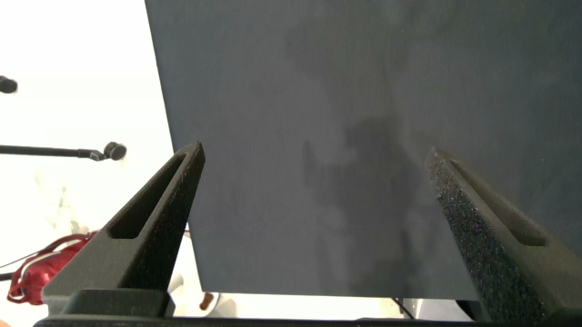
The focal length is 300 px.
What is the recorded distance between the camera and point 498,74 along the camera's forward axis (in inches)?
11.30

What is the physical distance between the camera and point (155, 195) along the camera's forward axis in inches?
3.60

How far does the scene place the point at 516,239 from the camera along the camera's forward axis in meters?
0.09

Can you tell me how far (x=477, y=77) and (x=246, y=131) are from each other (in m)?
0.26

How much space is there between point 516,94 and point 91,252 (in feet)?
1.17

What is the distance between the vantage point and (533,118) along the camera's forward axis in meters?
0.28

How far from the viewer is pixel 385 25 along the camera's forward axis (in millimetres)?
306

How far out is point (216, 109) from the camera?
0.37 meters

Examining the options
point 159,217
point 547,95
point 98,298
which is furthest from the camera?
point 547,95

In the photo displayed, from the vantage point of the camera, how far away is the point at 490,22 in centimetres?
28.2

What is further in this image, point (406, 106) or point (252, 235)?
point (252, 235)

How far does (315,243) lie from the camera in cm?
36.4

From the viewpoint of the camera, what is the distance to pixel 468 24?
0.942 ft

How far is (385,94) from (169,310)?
0.989 ft

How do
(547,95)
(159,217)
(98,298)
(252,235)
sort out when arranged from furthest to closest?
(252,235)
(547,95)
(159,217)
(98,298)

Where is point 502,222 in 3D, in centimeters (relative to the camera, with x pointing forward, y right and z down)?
(8.9, 6.4, 1.8)

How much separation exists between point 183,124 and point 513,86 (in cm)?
37.2

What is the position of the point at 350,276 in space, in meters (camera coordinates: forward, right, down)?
(0.358, 0.073, 0.138)

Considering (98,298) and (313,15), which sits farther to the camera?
(313,15)

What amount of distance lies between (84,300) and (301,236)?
1.043 feet

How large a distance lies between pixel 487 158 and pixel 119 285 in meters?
0.34

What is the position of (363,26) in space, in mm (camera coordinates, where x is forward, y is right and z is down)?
(311, 77, -145)

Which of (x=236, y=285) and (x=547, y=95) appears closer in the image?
(x=547, y=95)
